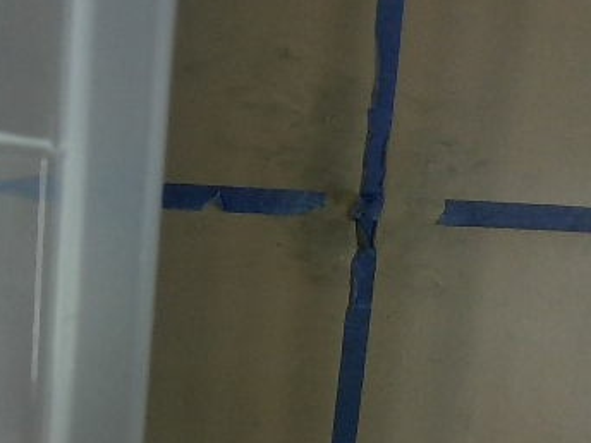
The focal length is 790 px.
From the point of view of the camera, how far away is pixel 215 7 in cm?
29.3

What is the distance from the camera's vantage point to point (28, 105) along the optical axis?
0.287 m

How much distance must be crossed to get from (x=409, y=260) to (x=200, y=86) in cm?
10.6

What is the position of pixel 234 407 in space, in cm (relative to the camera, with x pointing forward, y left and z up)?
(32.0, 2.5, -7.6)

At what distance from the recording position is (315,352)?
32.1 centimetres

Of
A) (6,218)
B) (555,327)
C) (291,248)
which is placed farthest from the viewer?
(555,327)

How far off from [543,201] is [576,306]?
4.6cm

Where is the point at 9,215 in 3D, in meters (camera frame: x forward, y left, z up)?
(0.290, 0.107, 0.002)

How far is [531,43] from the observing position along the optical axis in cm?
31.1

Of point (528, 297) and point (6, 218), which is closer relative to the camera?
point (6, 218)

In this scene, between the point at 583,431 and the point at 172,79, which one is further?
the point at 583,431

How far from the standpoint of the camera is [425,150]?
312mm

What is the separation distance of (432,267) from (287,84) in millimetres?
92

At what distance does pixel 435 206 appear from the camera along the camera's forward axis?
0.317 metres

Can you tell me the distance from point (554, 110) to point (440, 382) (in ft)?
0.379

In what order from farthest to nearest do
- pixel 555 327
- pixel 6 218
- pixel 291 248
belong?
1. pixel 555 327
2. pixel 291 248
3. pixel 6 218

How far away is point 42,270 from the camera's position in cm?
29.3

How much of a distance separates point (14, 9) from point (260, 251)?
0.128m

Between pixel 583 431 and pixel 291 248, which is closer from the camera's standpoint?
pixel 291 248

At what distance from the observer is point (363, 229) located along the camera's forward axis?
0.314 metres

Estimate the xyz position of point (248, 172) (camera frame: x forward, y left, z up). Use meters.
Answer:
(0.305, 0.018, 0.019)

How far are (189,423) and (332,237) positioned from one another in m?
0.095

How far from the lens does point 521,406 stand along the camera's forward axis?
33.6 centimetres
